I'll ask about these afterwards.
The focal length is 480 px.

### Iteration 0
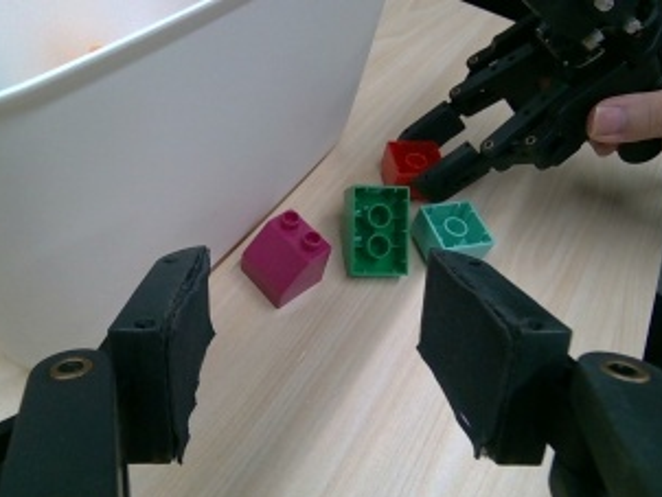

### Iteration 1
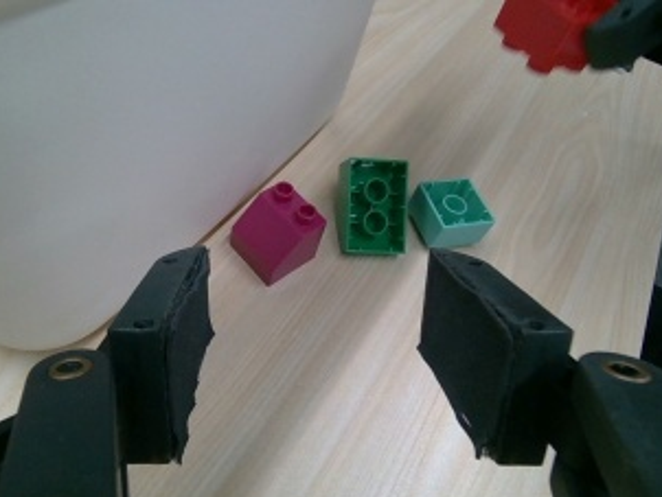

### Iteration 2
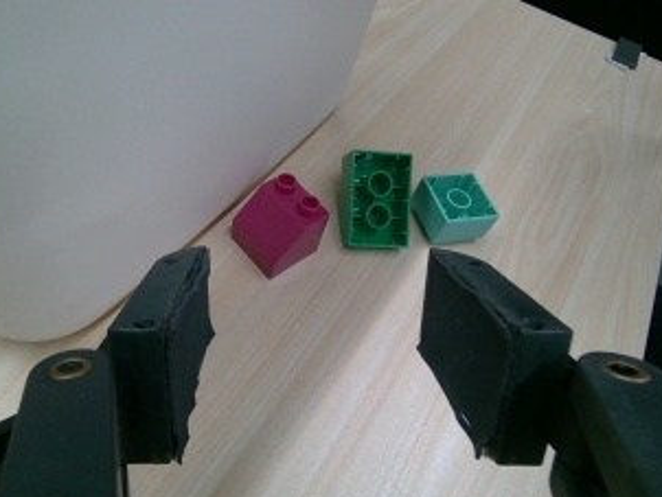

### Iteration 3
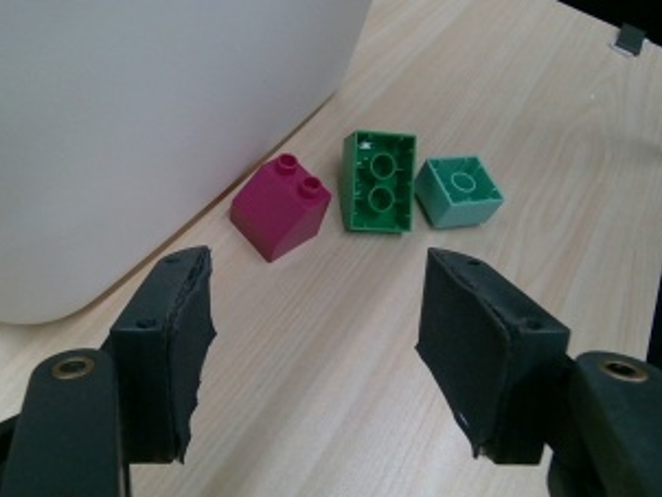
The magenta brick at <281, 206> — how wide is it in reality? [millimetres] About 41 mm
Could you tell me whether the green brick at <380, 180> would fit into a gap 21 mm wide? Nope
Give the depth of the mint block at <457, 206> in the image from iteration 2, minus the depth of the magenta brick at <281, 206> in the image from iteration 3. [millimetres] 34 mm
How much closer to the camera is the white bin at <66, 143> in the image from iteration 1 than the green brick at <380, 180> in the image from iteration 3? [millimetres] 118 mm
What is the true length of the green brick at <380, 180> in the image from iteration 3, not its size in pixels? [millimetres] About 50 mm
